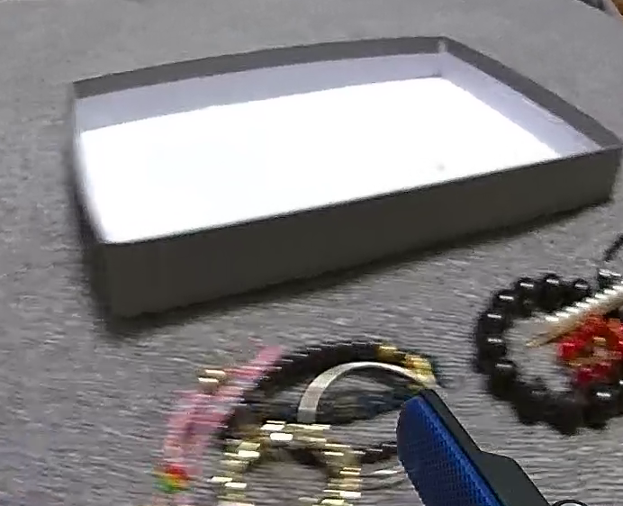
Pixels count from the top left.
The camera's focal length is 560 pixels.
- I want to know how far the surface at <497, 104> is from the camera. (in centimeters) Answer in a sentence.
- I'd estimate 38.6 cm.
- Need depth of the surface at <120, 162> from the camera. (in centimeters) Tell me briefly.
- Approximately 29.9 cm.
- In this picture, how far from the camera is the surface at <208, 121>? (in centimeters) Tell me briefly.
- 34.6 cm or so.
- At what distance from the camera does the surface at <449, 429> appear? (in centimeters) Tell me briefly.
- About 10.3 cm.
